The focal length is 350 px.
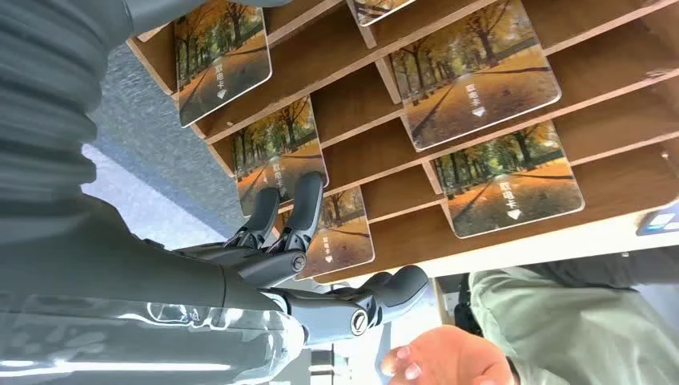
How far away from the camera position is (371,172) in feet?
0.493

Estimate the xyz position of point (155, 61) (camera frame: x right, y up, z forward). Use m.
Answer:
(-0.075, 0.056, 0.141)

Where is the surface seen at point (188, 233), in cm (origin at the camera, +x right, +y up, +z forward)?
(-63.7, -15.2, 146.1)

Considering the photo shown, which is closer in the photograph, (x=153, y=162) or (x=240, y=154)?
(x=240, y=154)

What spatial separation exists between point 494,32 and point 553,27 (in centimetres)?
1.9

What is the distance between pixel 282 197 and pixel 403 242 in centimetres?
6.8

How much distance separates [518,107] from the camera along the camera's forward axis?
11.2cm

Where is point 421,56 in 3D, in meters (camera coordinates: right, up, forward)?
(0.032, 0.053, 0.130)

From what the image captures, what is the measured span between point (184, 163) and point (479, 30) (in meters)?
1.147

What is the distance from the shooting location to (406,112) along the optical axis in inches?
5.03

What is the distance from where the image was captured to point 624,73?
0.118m

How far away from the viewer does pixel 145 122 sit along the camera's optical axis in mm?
970

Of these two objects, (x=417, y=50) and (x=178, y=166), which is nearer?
(x=417, y=50)

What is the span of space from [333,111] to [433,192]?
0.187 feet

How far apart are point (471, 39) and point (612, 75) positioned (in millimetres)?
50

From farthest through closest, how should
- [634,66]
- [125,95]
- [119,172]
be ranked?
1. [119,172]
2. [125,95]
3. [634,66]

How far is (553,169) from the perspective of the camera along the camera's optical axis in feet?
0.435

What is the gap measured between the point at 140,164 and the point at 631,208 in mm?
1234

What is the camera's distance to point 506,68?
0.115 m

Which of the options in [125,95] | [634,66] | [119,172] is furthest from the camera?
[119,172]

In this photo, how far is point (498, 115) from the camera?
0.114 m

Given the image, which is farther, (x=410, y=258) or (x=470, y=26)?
(x=410, y=258)

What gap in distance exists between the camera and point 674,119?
0.408 feet
